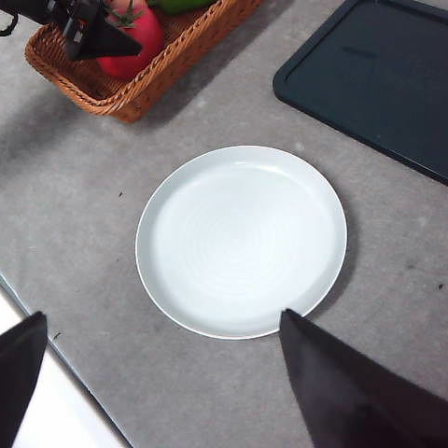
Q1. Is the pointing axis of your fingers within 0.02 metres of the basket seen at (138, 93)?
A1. no

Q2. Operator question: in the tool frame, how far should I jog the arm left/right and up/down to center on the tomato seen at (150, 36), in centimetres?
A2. The gripper should go 1.4 centimetres left and 9.5 centimetres up.

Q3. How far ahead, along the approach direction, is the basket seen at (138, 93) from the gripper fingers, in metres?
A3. That'd be 0.352 metres.

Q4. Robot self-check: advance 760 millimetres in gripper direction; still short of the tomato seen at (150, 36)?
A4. no

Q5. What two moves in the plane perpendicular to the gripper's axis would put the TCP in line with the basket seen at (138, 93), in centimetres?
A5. You'd move 2.6 centimetres left and 3.9 centimetres up.

